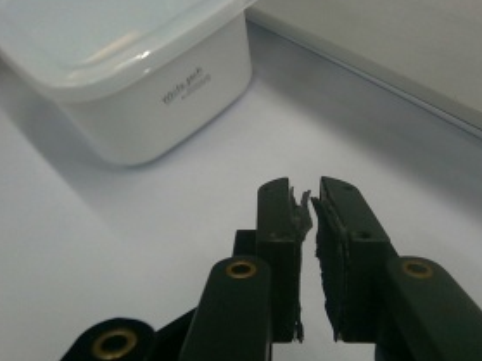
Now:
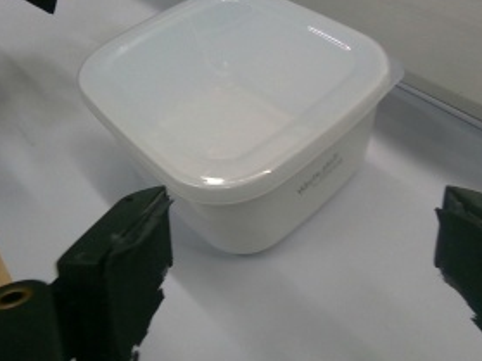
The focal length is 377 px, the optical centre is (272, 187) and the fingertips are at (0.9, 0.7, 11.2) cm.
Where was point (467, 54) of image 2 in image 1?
[461, 51]
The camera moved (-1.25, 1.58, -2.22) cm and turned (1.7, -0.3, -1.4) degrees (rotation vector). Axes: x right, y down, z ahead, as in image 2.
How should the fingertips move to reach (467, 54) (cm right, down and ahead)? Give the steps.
Match in image 1: (461, 51)
Lens distortion: small
Without the rotation = (461, 51) rotated by (-1.7, 0.3, 1.4) degrees = (465, 68)
Parallax in y = 68 − 54 = 14 px
Pixels from centre = 68 − 187 = -119 px
Depth = (focal length × move down − pixels from centre × move ahead) ÷ parallax = (377 × 1.58 − (-119) × (-2.22)) ÷ 14 = (595.66 − 264.18) ÷ 14 = 331.48 ÷ 14 = 23.7 cm
Right of the camera ≈ 12.4 cm
Down from the camera ≈ -8.5 cm
From the fingertips = (right, down, depth) − fingertips = (12.4, -8.5, 23.7) − (0.9, 0.7, 11.2) = (11.5, -9.2, 12.5) cm
Is that point where the fingertips would close? no
